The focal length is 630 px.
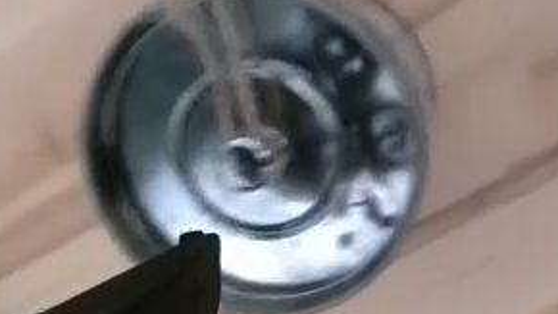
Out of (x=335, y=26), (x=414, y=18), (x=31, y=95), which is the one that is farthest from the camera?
(x=31, y=95)

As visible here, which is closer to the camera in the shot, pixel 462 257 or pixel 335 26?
pixel 335 26

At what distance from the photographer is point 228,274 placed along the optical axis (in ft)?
0.486

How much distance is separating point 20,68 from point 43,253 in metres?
0.073

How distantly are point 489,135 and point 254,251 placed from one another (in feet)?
0.349

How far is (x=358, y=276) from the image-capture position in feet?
0.453

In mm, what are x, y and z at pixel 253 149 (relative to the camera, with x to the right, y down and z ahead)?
(-5, -2, 139)

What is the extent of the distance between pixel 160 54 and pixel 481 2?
0.379 feet

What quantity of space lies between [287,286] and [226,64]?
0.051 meters

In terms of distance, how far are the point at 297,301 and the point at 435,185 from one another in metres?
0.094

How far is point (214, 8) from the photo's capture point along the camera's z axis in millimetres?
131

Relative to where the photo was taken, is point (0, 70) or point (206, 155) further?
point (0, 70)

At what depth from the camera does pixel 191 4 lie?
0.132 m

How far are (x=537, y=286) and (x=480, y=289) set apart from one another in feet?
0.071

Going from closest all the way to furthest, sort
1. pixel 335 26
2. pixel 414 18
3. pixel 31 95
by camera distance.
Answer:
1. pixel 335 26
2. pixel 414 18
3. pixel 31 95

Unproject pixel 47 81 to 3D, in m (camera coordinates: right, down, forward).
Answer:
(-0.083, -0.028, 0.247)

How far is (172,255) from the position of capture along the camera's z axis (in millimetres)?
99

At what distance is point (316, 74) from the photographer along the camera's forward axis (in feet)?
0.431

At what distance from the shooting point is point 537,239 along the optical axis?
215mm

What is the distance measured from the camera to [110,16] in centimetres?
23.5

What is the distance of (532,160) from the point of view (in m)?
0.209

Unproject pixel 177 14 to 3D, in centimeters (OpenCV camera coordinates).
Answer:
(-2.0, -2.9, 13.4)

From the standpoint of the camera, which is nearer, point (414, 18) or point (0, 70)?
point (414, 18)
